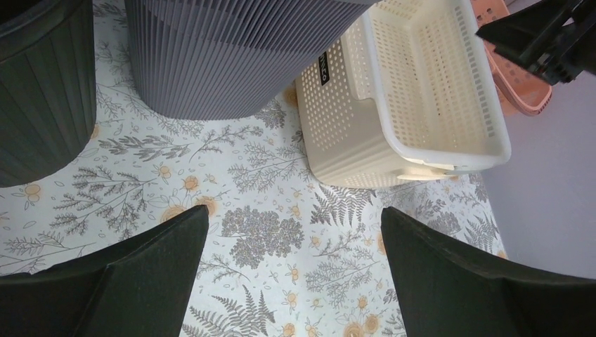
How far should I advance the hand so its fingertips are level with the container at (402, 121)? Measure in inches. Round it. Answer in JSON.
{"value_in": 12}

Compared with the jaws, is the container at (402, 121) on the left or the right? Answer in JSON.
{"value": "right"}

